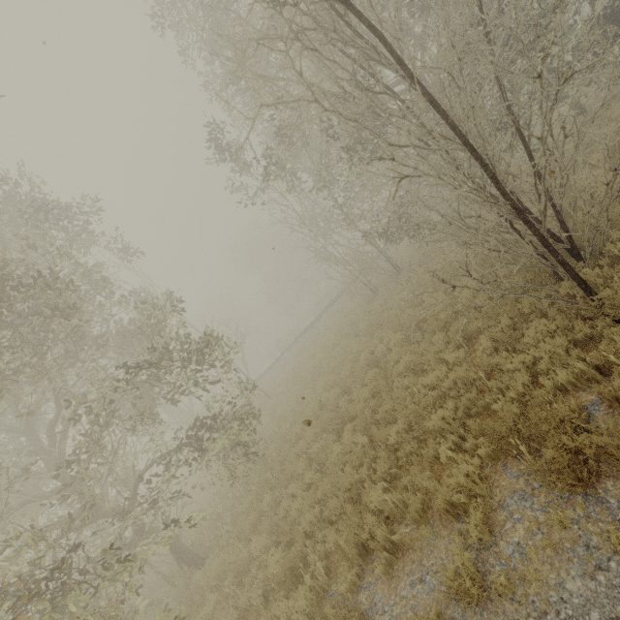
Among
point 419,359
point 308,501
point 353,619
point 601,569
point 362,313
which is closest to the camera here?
point 601,569

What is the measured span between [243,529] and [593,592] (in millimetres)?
9262

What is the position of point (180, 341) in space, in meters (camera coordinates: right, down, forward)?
(-3.67, 0.89, 8.80)

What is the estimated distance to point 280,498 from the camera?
966cm

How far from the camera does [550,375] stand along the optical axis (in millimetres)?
5043

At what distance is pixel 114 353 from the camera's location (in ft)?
35.7

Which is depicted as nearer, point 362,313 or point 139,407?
point 139,407

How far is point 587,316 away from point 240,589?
33.2 ft

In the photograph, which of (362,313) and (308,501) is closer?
(308,501)

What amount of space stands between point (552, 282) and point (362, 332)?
375 inches

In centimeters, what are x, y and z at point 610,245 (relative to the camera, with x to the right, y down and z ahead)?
(581, -124, 599)

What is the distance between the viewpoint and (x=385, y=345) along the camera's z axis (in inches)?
474

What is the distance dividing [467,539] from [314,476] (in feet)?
17.0

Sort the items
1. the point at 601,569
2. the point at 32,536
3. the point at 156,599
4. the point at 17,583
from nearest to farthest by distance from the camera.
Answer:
the point at 601,569 < the point at 17,583 < the point at 32,536 < the point at 156,599

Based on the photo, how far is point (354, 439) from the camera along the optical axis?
7961mm

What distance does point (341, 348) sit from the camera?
17328mm

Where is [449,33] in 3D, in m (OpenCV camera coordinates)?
(2.10, -4.18, 4.69)

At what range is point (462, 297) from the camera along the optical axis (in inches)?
385

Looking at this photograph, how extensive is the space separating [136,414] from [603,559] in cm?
863

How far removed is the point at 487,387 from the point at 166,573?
14.4 metres

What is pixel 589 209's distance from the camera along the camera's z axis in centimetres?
501

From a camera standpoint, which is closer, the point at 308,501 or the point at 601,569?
the point at 601,569

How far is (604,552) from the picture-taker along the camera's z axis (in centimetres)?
310
